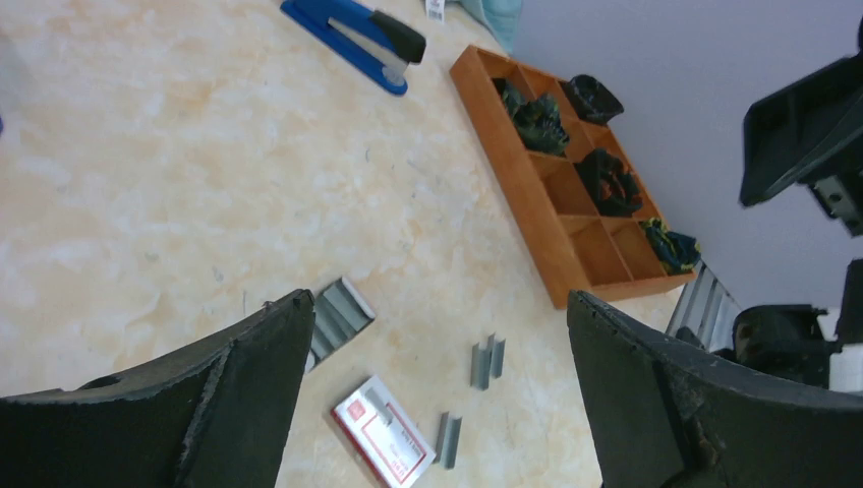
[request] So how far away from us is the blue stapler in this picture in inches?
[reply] 17.9 inches
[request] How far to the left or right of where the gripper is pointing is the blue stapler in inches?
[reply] 3.1 inches left
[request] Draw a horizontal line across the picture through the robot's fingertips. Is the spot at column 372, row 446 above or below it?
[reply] Below
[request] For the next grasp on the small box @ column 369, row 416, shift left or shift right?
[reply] Left
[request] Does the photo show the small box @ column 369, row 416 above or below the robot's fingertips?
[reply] Below
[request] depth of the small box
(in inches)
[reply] 11.0 inches
